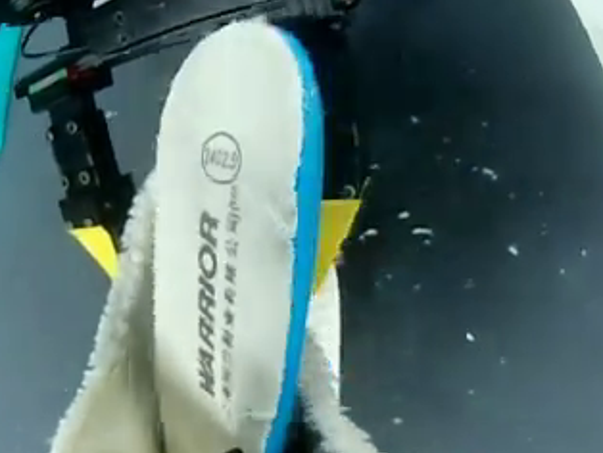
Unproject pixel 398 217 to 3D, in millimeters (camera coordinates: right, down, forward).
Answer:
(38, -4, 159)

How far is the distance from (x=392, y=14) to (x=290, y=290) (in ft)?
0.506

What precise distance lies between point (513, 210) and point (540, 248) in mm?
18

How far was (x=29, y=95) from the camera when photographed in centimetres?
12.8

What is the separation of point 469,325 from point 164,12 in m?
0.148

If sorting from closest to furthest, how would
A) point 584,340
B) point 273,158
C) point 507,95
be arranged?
point 273,158 → point 584,340 → point 507,95

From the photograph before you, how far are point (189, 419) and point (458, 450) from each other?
106mm

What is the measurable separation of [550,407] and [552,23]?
0.171 meters

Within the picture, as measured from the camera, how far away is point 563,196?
140 millimetres

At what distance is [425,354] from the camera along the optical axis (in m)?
0.147

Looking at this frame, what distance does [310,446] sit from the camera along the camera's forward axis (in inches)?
3.65

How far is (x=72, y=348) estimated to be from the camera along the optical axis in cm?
20.7

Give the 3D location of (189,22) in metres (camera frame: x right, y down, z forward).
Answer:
(-0.029, -0.058, 0.100)

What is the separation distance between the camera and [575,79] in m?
0.144

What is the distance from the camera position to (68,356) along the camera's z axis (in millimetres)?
208

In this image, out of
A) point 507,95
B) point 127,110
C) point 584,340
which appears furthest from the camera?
point 127,110

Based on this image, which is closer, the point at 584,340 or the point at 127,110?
the point at 584,340

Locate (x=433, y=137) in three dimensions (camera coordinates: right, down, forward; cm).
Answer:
(5.4, -3.8, 16.0)

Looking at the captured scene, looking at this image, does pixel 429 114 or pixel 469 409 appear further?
pixel 429 114

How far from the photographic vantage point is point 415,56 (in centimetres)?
16.8

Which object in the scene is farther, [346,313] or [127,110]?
[127,110]

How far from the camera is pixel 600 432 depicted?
117 mm
